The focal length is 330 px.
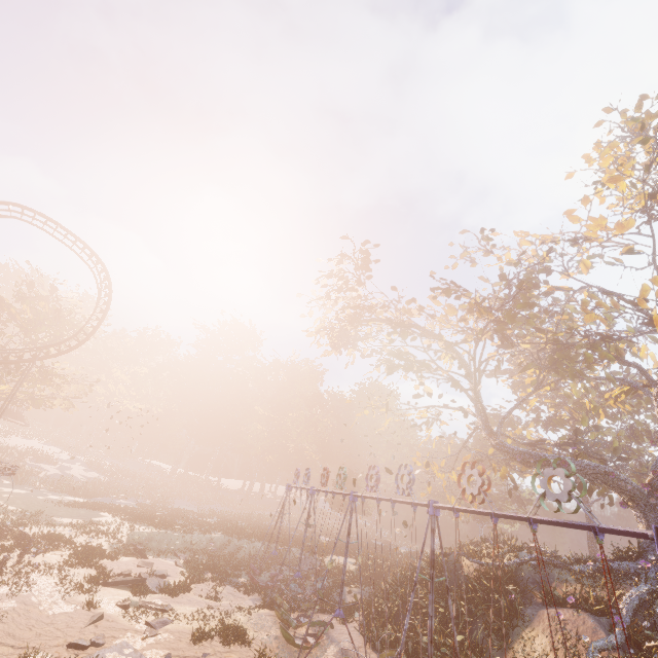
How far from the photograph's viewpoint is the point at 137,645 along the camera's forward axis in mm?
11656

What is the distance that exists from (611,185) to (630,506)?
2304 centimetres

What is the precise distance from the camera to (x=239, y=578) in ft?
72.9

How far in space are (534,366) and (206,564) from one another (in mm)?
26493

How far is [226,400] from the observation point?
71.4m

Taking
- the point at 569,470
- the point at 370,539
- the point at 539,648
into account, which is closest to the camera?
the point at 539,648

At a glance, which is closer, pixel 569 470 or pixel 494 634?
pixel 494 634

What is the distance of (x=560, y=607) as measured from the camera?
1443 cm

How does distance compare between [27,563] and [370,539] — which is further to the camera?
[370,539]

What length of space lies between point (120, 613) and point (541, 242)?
33504 millimetres

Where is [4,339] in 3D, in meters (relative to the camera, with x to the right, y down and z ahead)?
(-75.61, 2.52, 76.69)

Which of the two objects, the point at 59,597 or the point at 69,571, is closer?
the point at 59,597

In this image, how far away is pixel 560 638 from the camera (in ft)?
41.9

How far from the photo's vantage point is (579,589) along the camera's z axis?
1544 centimetres

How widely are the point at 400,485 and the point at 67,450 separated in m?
66.3

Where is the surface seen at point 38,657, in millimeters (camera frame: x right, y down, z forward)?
(-8794, 9945, 9961)

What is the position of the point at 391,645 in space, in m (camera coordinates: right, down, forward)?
(2.81, 14.30, 14.88)

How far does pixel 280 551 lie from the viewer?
97.0 ft

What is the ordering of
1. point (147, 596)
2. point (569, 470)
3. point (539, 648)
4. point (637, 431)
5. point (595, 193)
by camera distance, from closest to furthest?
point (539, 648) → point (147, 596) → point (569, 470) → point (595, 193) → point (637, 431)

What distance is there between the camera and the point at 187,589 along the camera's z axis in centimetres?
1764

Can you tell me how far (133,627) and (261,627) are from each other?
19.3 ft

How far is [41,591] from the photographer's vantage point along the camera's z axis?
13719 mm

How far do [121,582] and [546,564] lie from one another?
2180 cm
